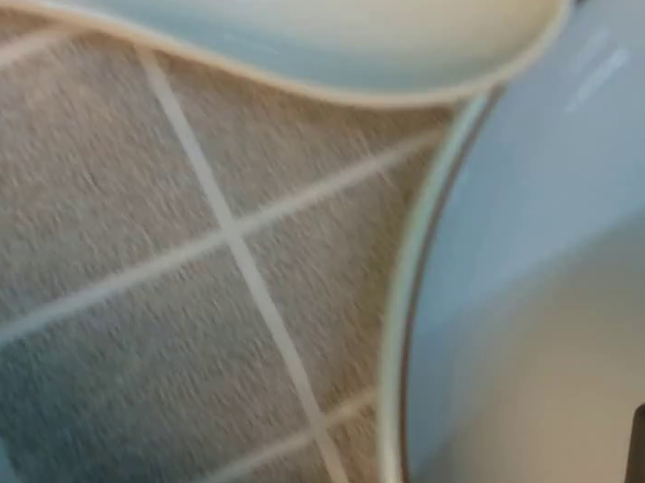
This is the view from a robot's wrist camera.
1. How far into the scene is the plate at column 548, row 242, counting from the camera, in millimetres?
approximately 144 millimetres
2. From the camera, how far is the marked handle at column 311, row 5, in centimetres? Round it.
approximately 13 centimetres
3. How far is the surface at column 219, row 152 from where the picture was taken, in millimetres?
approximately 138 millimetres
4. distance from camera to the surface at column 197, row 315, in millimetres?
approximately 137 millimetres
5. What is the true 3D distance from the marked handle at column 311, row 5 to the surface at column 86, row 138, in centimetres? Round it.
approximately 4 centimetres
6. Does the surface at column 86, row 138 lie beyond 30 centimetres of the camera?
no
